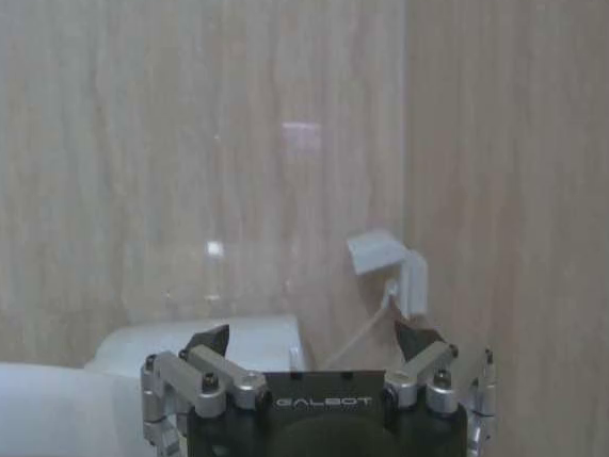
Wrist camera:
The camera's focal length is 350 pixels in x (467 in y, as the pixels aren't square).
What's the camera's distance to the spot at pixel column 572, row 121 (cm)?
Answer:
About 32.2 centimetres
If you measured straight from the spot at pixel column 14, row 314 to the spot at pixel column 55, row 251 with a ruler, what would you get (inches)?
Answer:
About 5.5 inches
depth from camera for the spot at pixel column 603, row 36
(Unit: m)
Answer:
About 0.287 metres
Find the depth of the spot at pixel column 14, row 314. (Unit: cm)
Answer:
About 73.4 centimetres
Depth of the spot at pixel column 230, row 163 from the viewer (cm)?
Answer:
About 75.0 centimetres
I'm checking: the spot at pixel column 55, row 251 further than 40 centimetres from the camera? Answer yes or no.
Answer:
Yes
